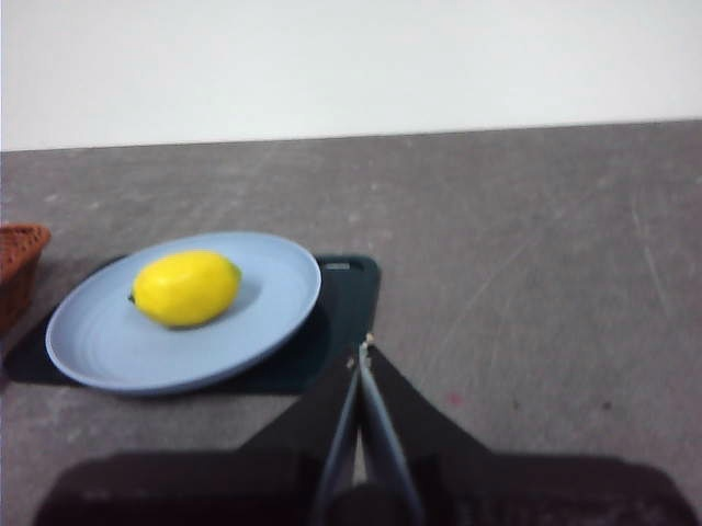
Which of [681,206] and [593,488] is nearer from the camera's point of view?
[593,488]

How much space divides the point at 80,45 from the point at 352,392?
2.679 feet

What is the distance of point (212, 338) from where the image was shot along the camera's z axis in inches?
14.43

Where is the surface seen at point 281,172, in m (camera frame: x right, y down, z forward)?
(-0.103, -0.117, 0.651)

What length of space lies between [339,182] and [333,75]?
20.1cm

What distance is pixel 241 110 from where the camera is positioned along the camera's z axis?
75.2 centimetres

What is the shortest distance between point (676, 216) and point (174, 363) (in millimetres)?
462

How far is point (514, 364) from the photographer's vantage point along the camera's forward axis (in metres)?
0.331

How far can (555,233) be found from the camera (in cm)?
46.4

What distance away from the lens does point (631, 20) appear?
637mm

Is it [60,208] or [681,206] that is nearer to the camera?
[681,206]

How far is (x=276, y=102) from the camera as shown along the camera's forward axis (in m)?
0.740

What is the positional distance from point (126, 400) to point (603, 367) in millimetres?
316

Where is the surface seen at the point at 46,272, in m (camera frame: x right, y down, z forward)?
(-0.303, 0.011, 0.482)

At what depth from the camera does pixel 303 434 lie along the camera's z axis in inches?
3.32

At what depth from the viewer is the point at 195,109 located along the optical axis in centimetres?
75.9

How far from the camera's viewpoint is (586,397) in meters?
0.304

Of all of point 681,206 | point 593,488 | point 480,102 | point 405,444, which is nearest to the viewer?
point 593,488

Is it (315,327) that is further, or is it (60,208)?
(60,208)

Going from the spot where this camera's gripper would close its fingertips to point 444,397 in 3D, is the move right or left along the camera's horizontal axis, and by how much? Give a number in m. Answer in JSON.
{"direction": "right", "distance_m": 0.053}

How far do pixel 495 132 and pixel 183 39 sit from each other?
0.464 metres

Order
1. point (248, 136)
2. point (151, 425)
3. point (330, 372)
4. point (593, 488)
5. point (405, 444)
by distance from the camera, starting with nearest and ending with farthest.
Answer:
point (593, 488)
point (405, 444)
point (330, 372)
point (151, 425)
point (248, 136)

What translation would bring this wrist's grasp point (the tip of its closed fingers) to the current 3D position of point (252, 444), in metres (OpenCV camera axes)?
(-0.019, 0.001, -0.040)

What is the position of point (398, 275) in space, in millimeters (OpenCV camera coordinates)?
(34, 12, 429)

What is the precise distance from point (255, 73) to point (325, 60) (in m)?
0.106

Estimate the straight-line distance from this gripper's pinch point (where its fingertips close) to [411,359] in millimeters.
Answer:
226

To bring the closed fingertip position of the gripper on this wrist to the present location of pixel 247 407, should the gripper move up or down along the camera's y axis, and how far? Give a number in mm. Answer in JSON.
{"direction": "down", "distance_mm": 65}
